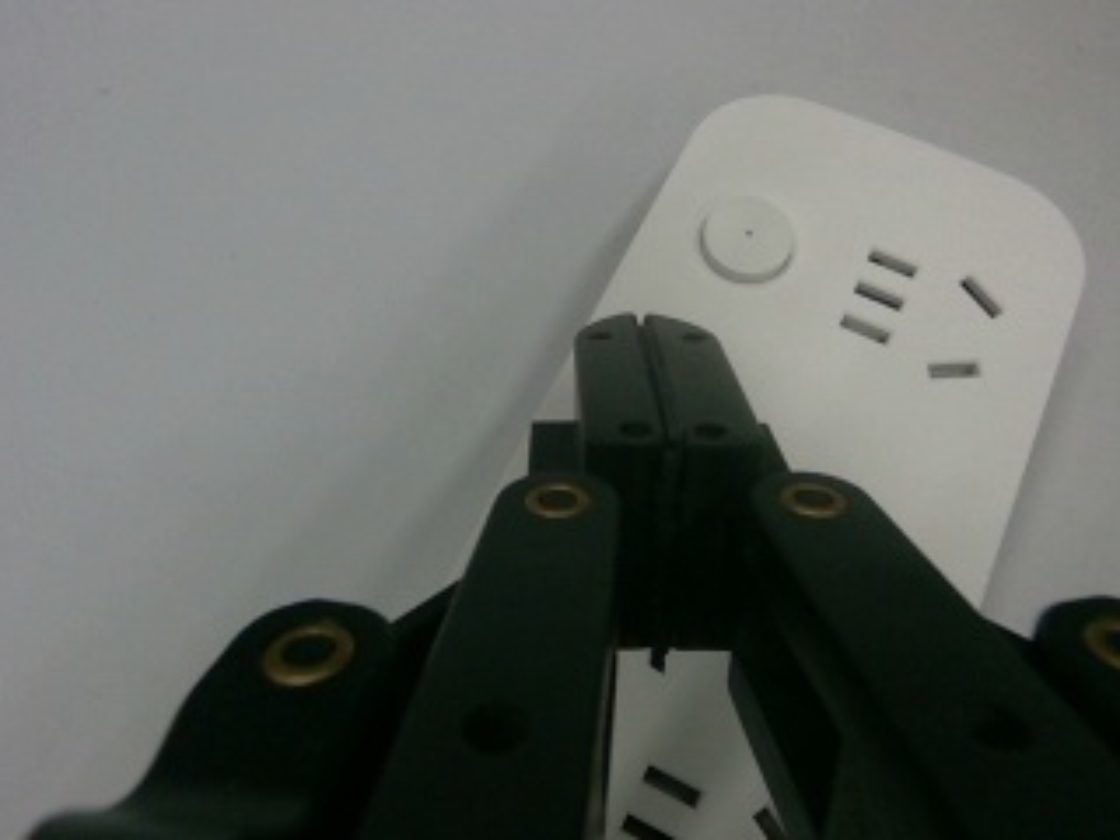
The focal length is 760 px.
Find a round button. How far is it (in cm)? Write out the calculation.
Location: (747, 239)
Opposite edges: (701, 239), (792, 239)
Size in the image = 792 - 701 = 91 px
Physical size: about 1.5 cm
Depth = focal length * physical size / size in the image = 760 * 1.5 / 91 = 12.5 cm
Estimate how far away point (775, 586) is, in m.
0.07
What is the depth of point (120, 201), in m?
0.17
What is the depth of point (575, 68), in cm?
17.6
